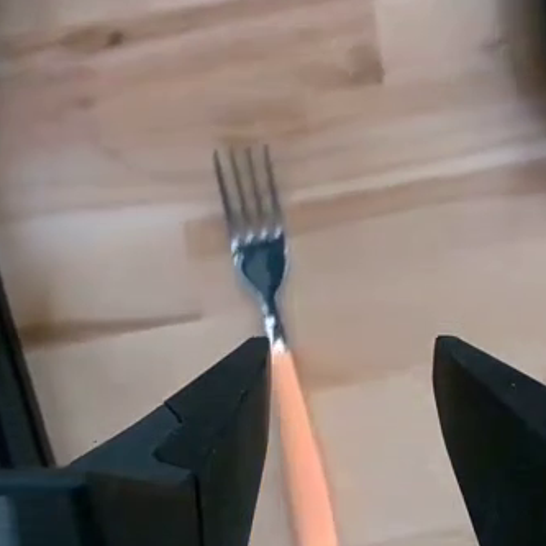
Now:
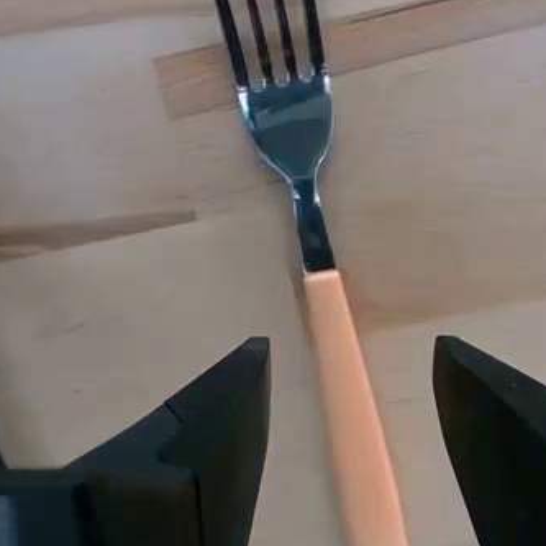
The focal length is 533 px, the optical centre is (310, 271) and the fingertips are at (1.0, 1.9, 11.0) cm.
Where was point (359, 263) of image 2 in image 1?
[303, 347]
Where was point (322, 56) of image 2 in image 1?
[281, 223]
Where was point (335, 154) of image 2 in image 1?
[289, 280]
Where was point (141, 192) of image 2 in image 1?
[169, 301]
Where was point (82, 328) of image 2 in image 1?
[121, 387]
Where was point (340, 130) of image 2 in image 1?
[292, 265]
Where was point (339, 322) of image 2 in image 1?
[290, 385]
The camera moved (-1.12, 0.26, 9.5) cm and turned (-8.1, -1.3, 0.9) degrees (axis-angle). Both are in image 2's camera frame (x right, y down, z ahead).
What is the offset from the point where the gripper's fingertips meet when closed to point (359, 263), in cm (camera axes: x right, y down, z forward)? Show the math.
Match in image 1: (303, 347)
Lens distortion: small
With the camera's turn undone = (303, 347) rotated by (8.1, 1.3, -0.9) degrees = (316, 271)
Shift in x = 316 - 359 = -43 px
Pixels from centre = 316 - 310 = 6 px
Depth = (focal length * move right - pixels from centre * move ahead) / shift = (533 * (-1.12) - 6 * 9.5) / (-43) = (-596.96 - 57) / (-43) = -653.96 / (-43) = 15.2 cm
Right of the camera = (x - centre x) * depth / focal length = (359 - 310) * 15.2 / 533 = 1.4 cm
Down from the camera = (y - centre y) * depth / focal length = (263 - 271) * 15.2 / 533 = -0.2 cm
Offset = (right, down, depth) - fingertips = (1.4, -0.2, 15.2) - (1.0, 1.9, 11.0) = (0.4, -2.1, 4.2) cm
Between the fingers? no
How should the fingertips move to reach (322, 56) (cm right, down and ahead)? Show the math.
Match in image 1: (281, 223)
Lens distortion: small
With the camera's turn undone = (281, 223) rotated by (8.1, 1.3, -0.9) degrees = (291, 146)
Shift in y = 146 - 56 = 90 px
Pixels from centre = 146 - 271 = -125 px
Depth = (focal length * move down - pixels from centre * move ahead) / shift = (533 * 0.26 - (-125) * 9.5) / 90 = (138.58 - (-1187.5)) / 90 = 1326.08 / 90 = 14.7 cm
Right of the camera = (x - centre x) * depth / focal length = (322 - 310) * 14.7 / 533 = 0.3 cm
Down from the camera = (y - centre y) * depth / focal length = (56 - 271) * 14.7 / 533 = -5.9 cm
Offset = (right, down, depth) - fingertips = (0.3, -5.9, 14.7) - (1.0, 1.9, 11.0) = (-0.7, -7.8, 3.7) cm
Between the fingers? no
